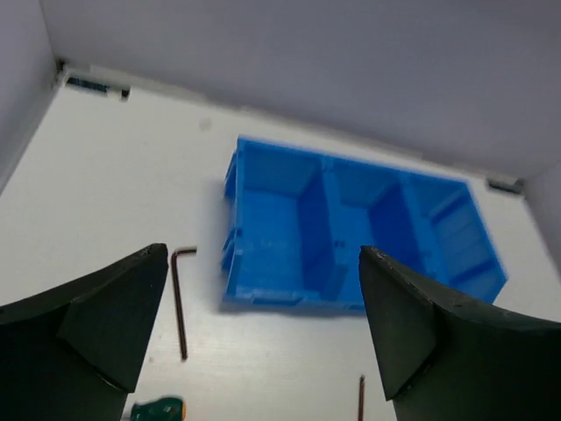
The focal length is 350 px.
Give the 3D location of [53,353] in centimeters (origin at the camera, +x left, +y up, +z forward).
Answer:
(4.9, -3.1, 7.5)

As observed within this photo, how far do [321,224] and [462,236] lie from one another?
307 mm

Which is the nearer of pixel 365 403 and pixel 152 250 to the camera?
pixel 152 250

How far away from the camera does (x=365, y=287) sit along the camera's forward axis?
0.14m

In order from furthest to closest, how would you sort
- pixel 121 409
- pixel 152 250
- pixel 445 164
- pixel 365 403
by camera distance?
1. pixel 445 164
2. pixel 365 403
3. pixel 152 250
4. pixel 121 409

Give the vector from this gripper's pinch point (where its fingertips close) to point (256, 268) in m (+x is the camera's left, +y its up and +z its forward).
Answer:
(0.023, -0.071, 0.401)

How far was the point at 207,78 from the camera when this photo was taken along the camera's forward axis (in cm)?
67.1

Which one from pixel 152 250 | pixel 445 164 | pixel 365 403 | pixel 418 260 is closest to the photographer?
pixel 152 250

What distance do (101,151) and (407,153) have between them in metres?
0.67

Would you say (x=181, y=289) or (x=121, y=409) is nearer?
(x=121, y=409)

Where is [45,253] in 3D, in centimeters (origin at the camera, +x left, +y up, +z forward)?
(31.3, -5.5, 46.5)

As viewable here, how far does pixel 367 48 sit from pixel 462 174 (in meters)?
0.44

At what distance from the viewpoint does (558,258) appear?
31.64 inches

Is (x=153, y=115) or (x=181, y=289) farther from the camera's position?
(x=153, y=115)

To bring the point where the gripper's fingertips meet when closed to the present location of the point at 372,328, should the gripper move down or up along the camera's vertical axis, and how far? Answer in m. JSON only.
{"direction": "down", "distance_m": 0.026}

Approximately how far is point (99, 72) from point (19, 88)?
0.15 metres

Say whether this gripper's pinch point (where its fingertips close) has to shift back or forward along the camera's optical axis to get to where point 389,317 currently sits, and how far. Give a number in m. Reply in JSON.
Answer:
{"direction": "back", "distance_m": 0.040}

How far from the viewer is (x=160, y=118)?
25.27 inches

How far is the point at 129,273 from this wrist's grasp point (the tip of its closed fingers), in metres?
0.06

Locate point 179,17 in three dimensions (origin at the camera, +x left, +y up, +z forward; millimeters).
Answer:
(158, 329, 570)

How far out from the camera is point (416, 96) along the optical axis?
2.314 ft

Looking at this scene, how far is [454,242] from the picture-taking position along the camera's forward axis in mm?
663

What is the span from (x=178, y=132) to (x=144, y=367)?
0.41 meters

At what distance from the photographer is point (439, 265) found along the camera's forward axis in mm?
672

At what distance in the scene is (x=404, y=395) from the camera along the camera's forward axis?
9.7cm

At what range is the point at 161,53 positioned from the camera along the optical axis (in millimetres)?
626

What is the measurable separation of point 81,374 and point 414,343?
0.281 ft
